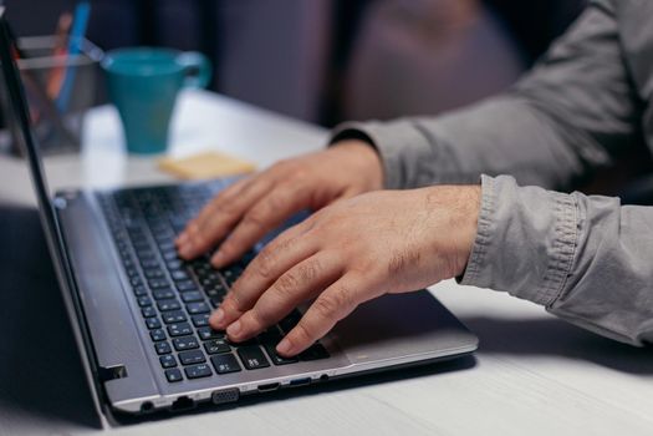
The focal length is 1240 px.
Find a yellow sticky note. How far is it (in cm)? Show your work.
Location: (205, 166)
Opposite edges: (159, 166), (255, 166)
Size in pixels = 255 - 159 = 96 px
Actual size: about 8.4 cm
Depth = focal length * actual size / size in pixels = 1240 * 8.4 / 96 = 108.5 cm
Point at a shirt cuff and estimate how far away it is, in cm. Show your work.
Location: (523, 241)
Opposite edges: (511, 177), (526, 299)
Size in pixels = sqrt((526 - 511)^2 + (299 - 177)^2) = 123 px
Actual size: about 7.6 cm
Depth = focal length * actual size / size in pixels = 1240 * 7.6 / 123 = 76.6 cm
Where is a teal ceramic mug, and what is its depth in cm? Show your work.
Location: (151, 91)
Opposite edges: (127, 148), (168, 49)
Size in pixels = sqrt((168 - 127)^2 + (148 - 49)^2) = 107 px
Actual size: about 9.7 cm
Depth = focal length * actual size / size in pixels = 1240 * 9.7 / 107 = 112.4 cm
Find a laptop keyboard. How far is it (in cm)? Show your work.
Location: (185, 285)
Opposite edges: (121, 191), (240, 370)
Size in pixels = sqrt((240 - 121)^2 + (370 - 191)^2) = 215 px
Actual size: about 14.2 cm
Depth = focal length * actual size / size in pixels = 1240 * 14.2 / 215 = 81.9 cm
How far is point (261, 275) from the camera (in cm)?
77.0
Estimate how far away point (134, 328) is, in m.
0.762
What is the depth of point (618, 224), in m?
0.769
